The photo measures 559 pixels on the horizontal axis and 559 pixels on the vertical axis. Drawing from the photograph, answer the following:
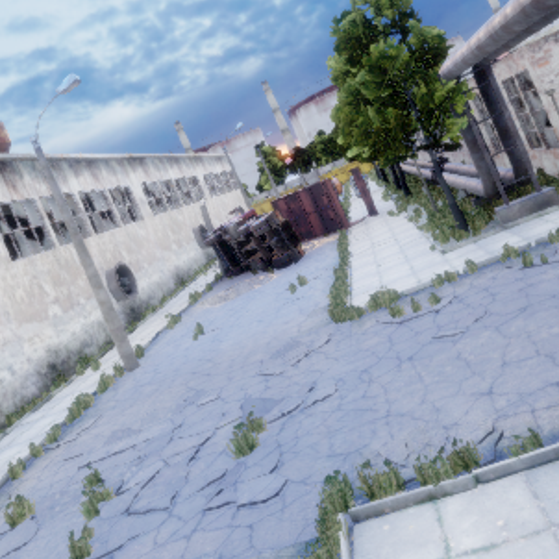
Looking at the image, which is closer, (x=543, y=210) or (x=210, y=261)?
(x=543, y=210)

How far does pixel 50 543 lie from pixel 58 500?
1743 mm

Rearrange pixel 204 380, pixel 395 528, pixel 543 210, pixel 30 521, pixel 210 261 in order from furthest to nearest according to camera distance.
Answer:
pixel 210 261 → pixel 543 210 → pixel 204 380 → pixel 30 521 → pixel 395 528

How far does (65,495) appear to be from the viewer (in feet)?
39.8

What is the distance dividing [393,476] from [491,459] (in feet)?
3.76

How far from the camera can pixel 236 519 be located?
28.5ft

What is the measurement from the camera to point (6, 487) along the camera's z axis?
47.4ft

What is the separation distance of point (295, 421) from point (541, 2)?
26.3 feet

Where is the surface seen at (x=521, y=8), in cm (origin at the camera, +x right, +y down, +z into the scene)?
(397, -449, 938)

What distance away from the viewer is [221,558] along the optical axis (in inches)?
313

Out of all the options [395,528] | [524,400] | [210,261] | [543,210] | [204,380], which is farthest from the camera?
[210,261]

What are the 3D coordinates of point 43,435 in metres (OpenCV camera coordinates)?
(-6.89, 4.41, 17.74)

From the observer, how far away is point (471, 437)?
26.4 feet

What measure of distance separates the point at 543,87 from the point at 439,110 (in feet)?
16.5

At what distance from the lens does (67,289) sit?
27.6m

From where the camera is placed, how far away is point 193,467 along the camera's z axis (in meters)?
11.0

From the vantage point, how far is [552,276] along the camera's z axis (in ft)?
41.3

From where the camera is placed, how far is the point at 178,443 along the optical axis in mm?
12351

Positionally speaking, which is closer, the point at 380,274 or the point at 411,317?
the point at 411,317

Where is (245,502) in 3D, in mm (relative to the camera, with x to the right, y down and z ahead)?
(-509, 3063, 8876)

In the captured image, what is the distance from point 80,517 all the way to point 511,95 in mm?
21953

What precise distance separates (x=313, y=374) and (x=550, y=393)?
18.0 ft

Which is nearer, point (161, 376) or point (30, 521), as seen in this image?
point (30, 521)
